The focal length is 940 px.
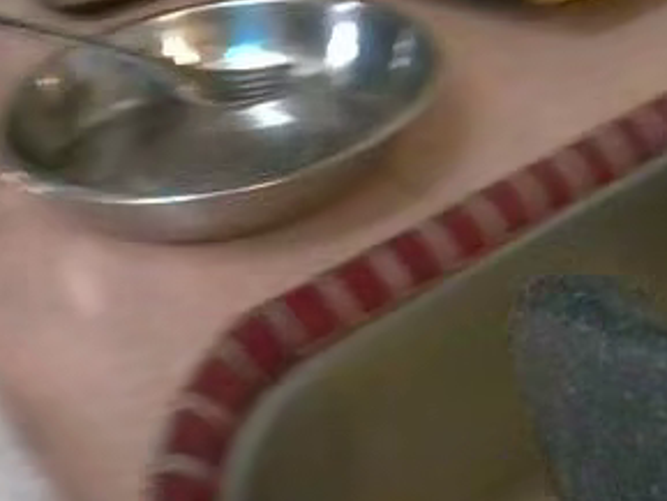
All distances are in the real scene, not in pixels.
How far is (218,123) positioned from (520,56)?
12.2 cm

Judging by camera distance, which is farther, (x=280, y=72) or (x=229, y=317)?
(x=280, y=72)

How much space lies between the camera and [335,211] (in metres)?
0.306

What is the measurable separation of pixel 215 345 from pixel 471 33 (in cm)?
20.6

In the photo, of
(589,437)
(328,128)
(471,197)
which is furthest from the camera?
(328,128)

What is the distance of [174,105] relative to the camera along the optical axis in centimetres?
36.9

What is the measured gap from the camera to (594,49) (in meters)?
0.379

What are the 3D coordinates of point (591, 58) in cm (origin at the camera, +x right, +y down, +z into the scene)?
(9.6, -7.3, 37.2)

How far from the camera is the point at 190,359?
0.255m

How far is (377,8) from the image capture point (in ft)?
1.157

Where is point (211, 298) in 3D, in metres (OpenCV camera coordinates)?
(-0.037, 0.014, 0.277)

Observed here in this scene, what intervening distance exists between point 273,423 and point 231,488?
2.8 centimetres

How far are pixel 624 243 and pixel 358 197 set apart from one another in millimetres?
98

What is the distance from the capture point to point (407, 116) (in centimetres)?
29.5

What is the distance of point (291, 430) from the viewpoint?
0.266 meters

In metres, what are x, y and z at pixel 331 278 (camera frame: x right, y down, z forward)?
(-0.002, 0.008, 0.281)

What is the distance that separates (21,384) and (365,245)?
0.113 m

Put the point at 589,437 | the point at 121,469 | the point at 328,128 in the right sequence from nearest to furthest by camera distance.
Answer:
1. the point at 589,437
2. the point at 121,469
3. the point at 328,128

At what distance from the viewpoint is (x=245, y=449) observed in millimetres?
246

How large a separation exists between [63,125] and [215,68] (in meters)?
0.067

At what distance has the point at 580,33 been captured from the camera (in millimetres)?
390

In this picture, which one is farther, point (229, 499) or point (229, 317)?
point (229, 317)

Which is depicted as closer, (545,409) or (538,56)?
(545,409)
